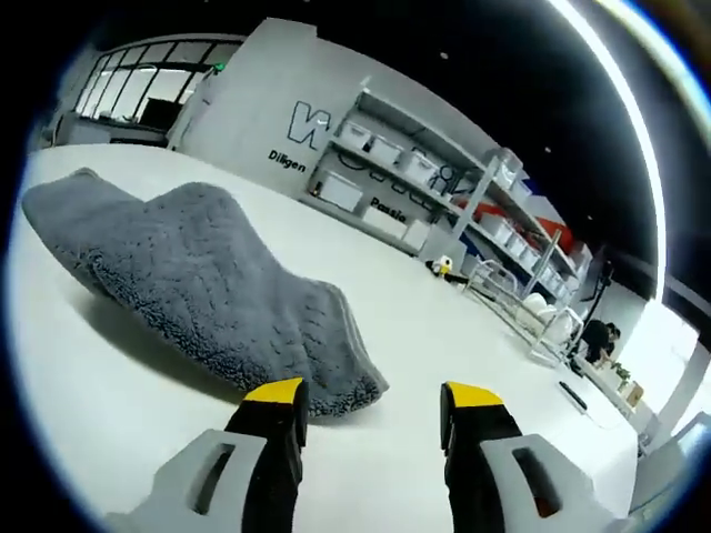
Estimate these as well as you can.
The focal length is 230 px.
The vector from point <406, 420> to the table @ <446, 333> has a length of 24.7 centimetres.
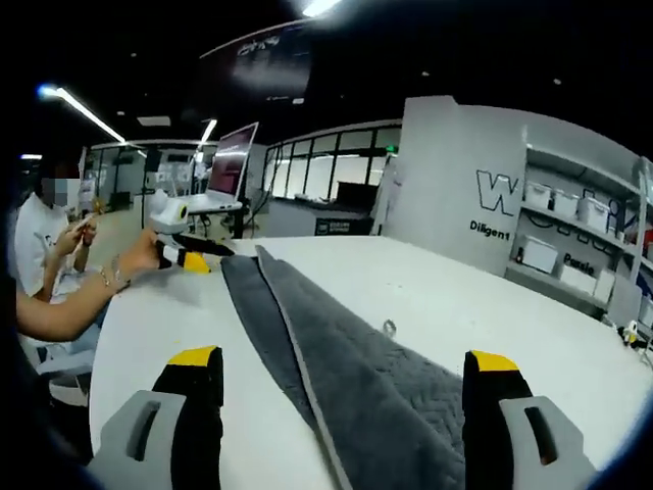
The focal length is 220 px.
The vector from the towel @ <337, 368> to point <402, 134> has a length of 311.1 centimetres.
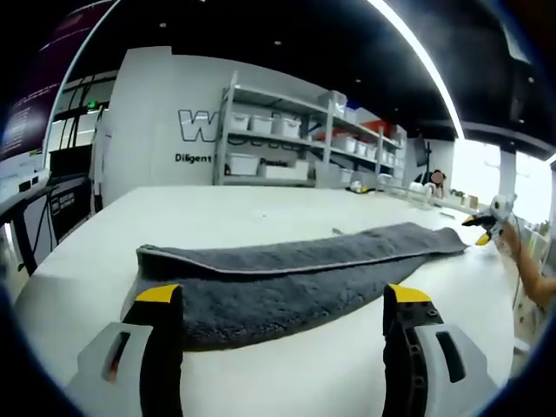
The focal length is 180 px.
The vector from point <326, 215> to the towel @ <287, 274> has a length of 37.6 centimetres.
